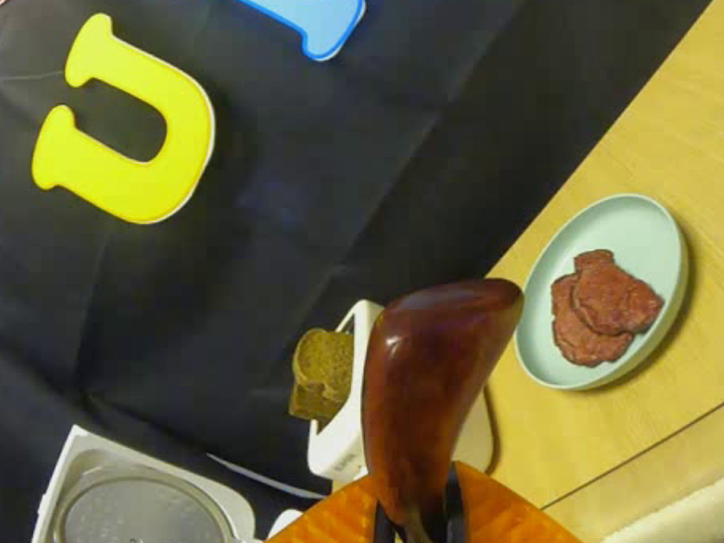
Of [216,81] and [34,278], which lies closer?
[216,81]

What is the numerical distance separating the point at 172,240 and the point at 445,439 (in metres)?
0.744

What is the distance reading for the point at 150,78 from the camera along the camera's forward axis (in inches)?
25.01

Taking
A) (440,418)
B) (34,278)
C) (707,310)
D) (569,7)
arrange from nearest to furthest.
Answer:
(440,418), (707,310), (569,7), (34,278)

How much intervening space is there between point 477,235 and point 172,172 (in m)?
0.459

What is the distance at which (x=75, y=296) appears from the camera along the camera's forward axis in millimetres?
826

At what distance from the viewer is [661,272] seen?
380mm

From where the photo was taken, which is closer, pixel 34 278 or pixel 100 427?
pixel 34 278

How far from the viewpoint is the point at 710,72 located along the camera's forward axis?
409 millimetres

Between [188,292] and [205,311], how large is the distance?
48mm

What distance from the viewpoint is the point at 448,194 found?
67.8cm

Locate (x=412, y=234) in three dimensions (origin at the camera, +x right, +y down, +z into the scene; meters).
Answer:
(0.071, -0.060, 0.718)

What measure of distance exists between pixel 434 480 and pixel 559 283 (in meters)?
0.426

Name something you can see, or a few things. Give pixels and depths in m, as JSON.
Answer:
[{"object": "white chopstick holder", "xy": [345, 450], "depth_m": 0.446}, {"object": "open cooker lid", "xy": [130, 532], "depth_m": 0.431}, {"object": "wooden spoon", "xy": [432, 375], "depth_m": 0.090}]

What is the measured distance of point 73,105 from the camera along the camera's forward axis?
0.666 m

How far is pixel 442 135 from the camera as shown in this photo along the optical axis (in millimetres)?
633

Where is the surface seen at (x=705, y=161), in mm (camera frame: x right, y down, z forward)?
(315, -115, 382)

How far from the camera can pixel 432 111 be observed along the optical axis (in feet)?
2.026
